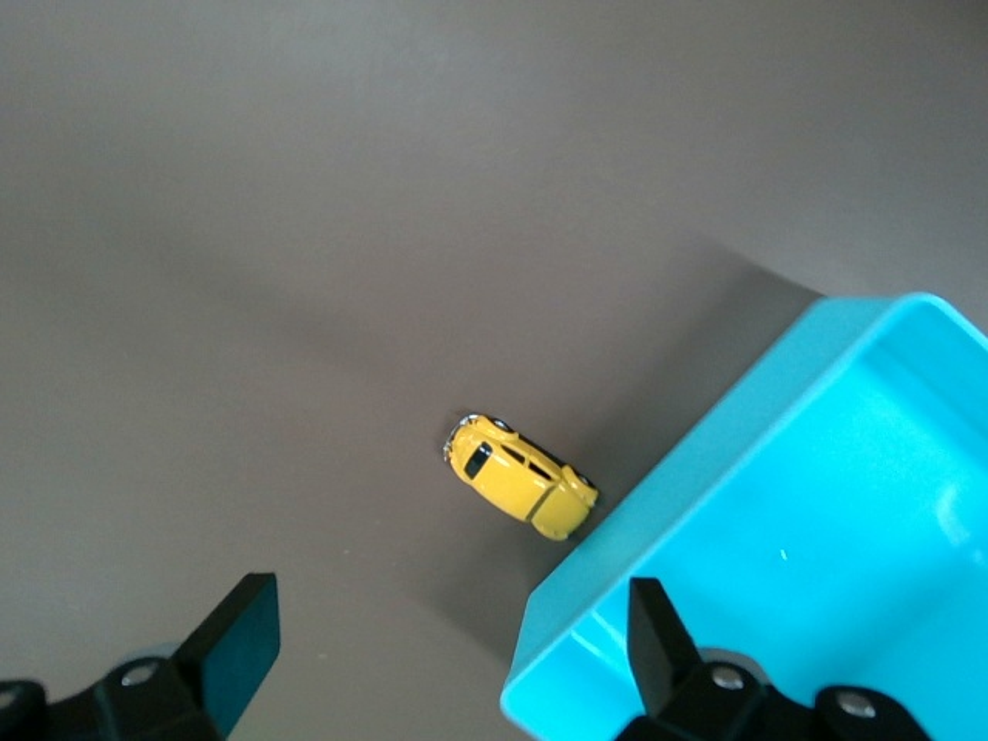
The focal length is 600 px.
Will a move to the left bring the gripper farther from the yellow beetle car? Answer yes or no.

yes

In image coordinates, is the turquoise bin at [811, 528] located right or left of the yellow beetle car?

right

